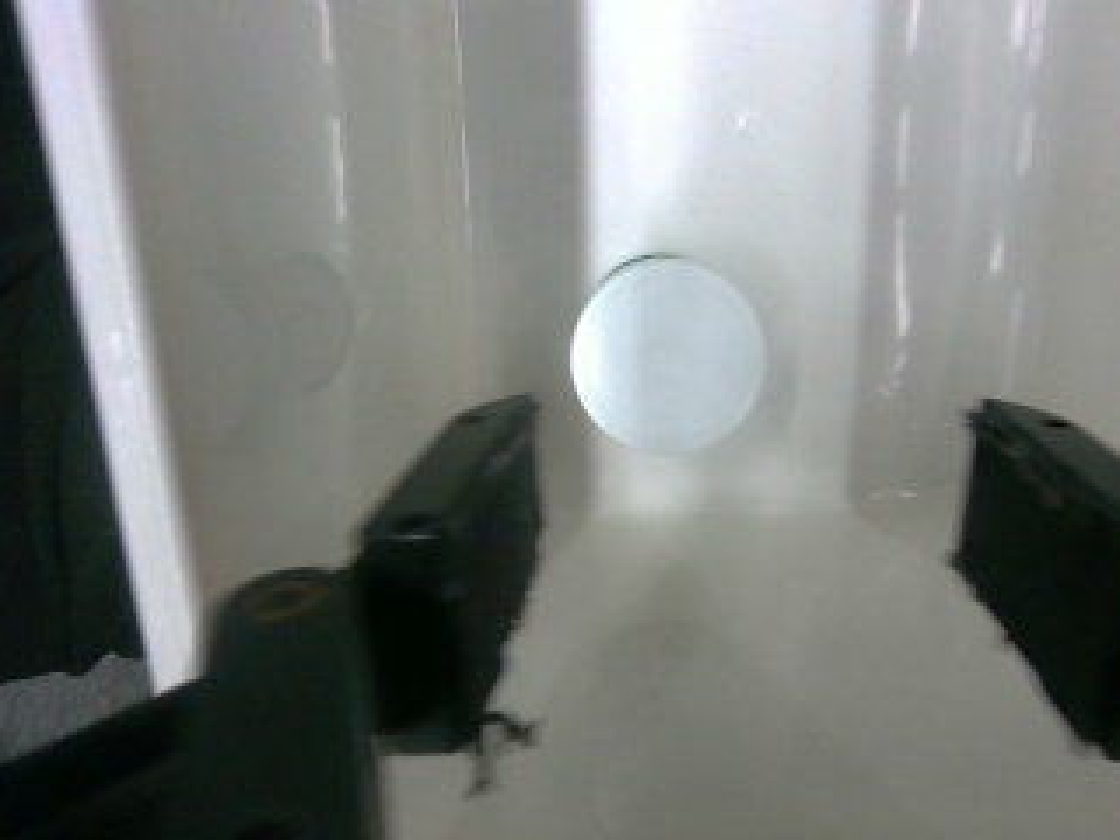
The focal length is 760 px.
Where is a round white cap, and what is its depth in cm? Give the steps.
Pixel: (666, 355)
Edges: (670, 257), (670, 453)
Size in the image = 453 − 257 = 196 px
True size ≈ 4.3 cm
Distance = focal length × true size ÷ size in the image = 760 × 4.3 ÷ 196 = 16.7 cm
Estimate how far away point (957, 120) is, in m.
0.206
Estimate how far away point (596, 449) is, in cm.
22.4
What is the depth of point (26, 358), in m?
0.247
